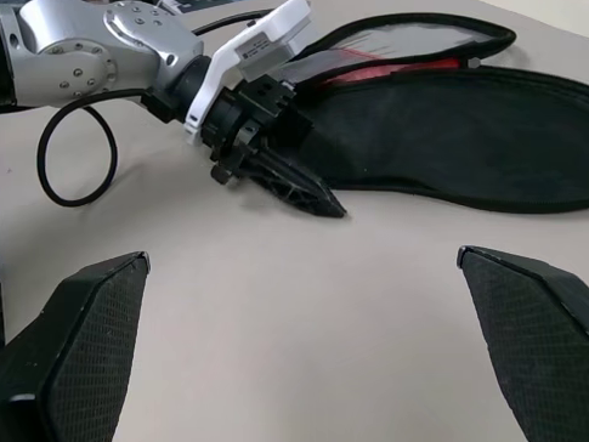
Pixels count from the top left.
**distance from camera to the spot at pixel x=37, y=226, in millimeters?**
Its depth is about 321 millimeters.

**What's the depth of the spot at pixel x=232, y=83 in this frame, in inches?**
It's roughly 12.0 inches from the lens.

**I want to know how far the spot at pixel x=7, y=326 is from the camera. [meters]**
0.262 meters.

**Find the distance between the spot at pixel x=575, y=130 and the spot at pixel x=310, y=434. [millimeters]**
approx 303 millimeters

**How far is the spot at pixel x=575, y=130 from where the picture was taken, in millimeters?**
Looks like 372 millimeters.

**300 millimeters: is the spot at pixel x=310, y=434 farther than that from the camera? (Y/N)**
N

